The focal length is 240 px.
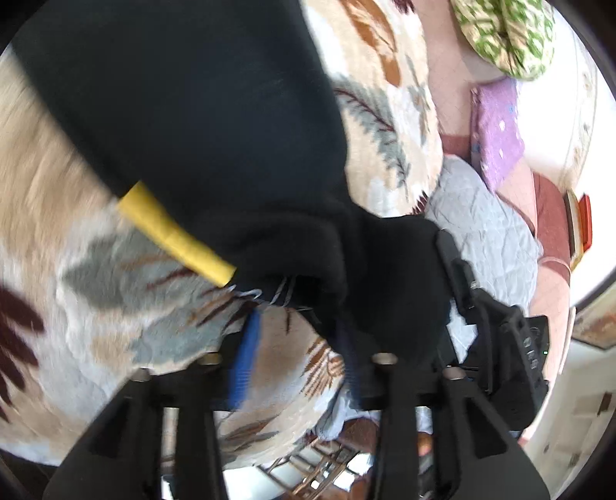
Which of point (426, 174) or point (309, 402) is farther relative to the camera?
point (426, 174)

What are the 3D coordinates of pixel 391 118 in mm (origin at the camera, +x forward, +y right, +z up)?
(215, 104, 146)

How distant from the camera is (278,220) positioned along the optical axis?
10.1 centimetres

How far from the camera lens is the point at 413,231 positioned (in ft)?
0.434

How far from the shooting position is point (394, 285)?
0.126 m

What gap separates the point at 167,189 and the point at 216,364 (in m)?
0.068

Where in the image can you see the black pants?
(200, 115)

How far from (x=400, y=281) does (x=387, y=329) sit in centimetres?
2.8

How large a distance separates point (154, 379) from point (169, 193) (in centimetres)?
7.1

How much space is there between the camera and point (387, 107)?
20.4cm

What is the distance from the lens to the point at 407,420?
49 millimetres

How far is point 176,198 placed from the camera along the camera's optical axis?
78mm

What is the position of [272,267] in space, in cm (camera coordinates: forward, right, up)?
(10.5, -1.1, -0.7)

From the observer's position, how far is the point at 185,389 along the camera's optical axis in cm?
6.4

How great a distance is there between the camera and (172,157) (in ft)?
0.232

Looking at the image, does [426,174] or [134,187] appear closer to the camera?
[134,187]

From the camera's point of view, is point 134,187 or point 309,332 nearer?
point 134,187

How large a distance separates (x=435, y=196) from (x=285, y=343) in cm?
42.8
